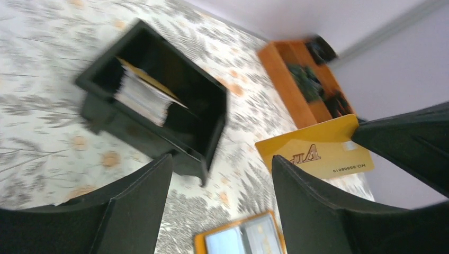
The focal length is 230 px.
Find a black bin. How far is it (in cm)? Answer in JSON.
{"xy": [137, 132], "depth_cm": 23.8}
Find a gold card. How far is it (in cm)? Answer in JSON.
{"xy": [319, 147], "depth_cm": 18.4}
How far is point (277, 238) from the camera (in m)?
0.358
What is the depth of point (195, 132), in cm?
34.4
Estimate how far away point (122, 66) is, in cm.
24.0
